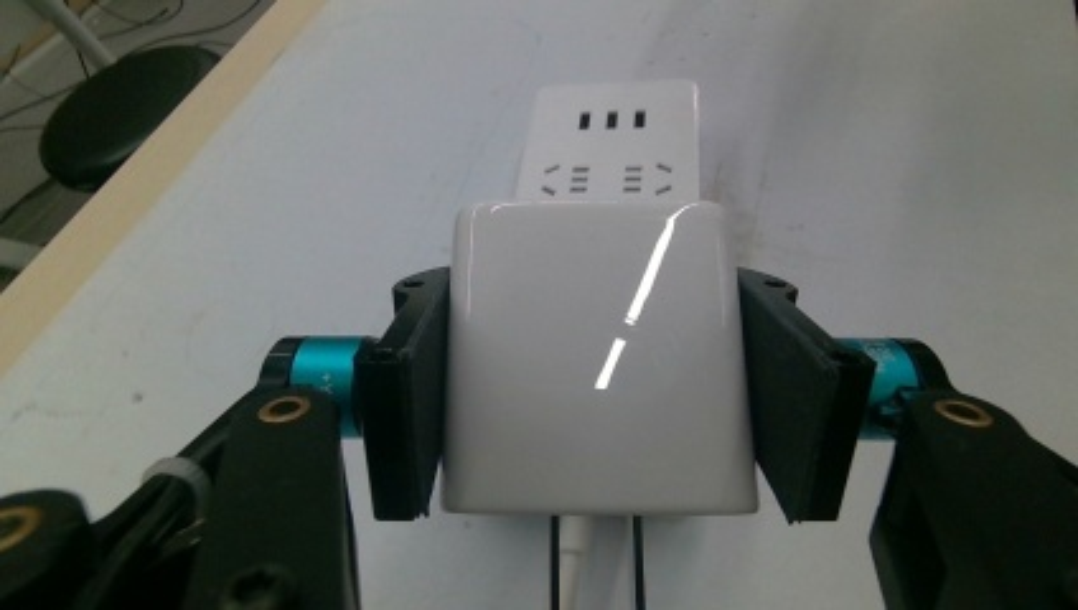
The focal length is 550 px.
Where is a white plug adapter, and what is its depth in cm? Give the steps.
Position in the image: (596, 415)
Edge pixels: (452, 302), (736, 296)
Size in the image = sqrt((736 - 452)**2 + (302 - 296)**2) = 284 px
Physical size ~ 4.9 cm
Distance from the camera = focal length * physical size / size in the image = 550 * 4.9 / 284 = 9.5 cm
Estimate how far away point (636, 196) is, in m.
0.25
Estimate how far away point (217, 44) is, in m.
1.81
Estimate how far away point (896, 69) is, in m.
0.31
